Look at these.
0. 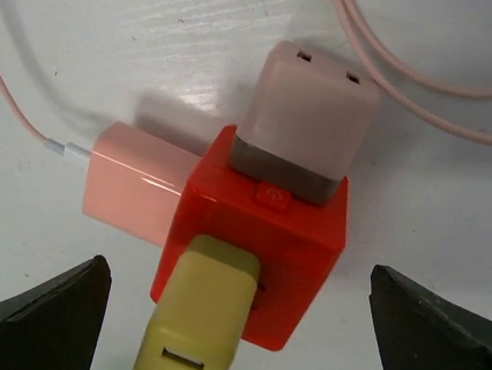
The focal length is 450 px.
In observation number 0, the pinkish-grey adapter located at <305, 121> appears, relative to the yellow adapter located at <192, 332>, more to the right.
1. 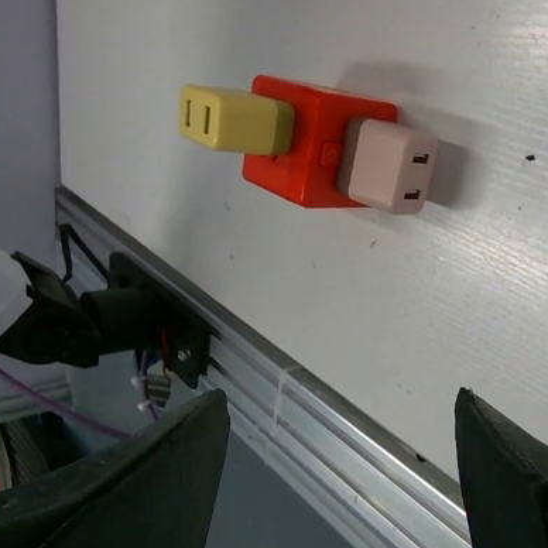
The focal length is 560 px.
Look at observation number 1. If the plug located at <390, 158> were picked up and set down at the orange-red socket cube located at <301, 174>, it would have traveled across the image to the left.
